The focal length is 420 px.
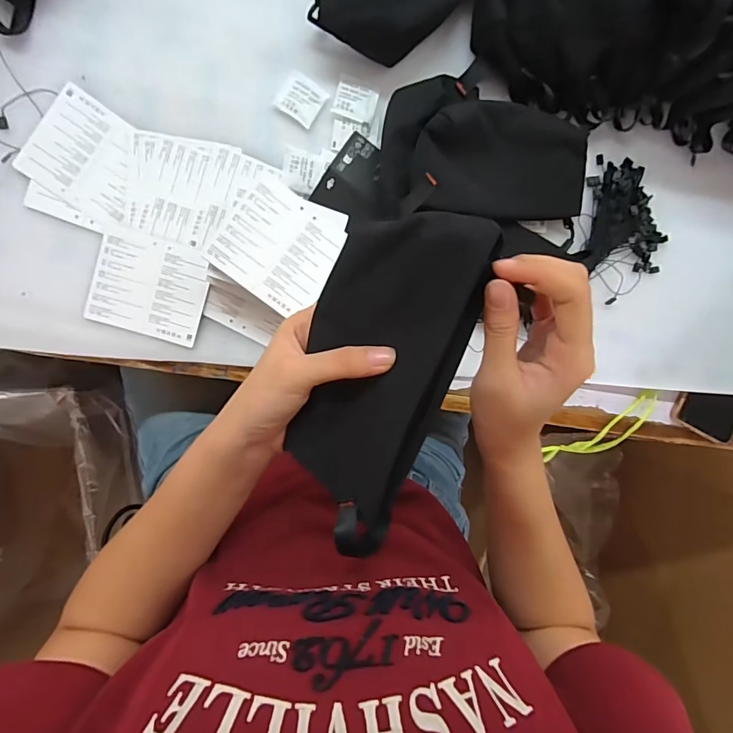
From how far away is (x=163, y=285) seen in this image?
1.342ft

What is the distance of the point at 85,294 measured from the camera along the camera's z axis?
404 millimetres

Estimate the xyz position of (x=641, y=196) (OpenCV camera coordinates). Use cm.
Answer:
(29.4, -18.2, 44.1)

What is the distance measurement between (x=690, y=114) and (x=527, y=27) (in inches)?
8.15

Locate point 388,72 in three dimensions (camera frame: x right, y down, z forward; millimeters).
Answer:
(22, -288, 415)

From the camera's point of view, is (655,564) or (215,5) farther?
(655,564)

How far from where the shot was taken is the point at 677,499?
91.2 cm

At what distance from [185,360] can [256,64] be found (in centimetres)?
29.1

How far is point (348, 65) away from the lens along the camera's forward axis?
16.18 inches

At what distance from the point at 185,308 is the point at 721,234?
22.25 inches

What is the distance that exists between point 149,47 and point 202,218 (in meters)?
0.164

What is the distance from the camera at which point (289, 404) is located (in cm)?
25.4

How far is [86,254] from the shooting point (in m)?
0.403

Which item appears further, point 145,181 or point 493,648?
point 145,181

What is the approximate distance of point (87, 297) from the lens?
0.404m

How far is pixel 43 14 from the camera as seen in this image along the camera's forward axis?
39.0cm

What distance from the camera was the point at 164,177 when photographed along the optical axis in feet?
1.320

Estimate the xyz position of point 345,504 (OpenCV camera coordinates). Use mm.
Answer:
(-13, 88, 270)

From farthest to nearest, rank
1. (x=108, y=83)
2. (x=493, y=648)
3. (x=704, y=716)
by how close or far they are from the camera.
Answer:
(x=704, y=716)
(x=108, y=83)
(x=493, y=648)

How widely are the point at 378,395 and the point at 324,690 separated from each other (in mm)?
154

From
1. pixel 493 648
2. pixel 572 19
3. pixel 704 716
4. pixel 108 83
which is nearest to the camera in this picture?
pixel 493 648

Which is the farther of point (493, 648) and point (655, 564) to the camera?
point (655, 564)

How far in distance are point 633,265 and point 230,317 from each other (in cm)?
42.6
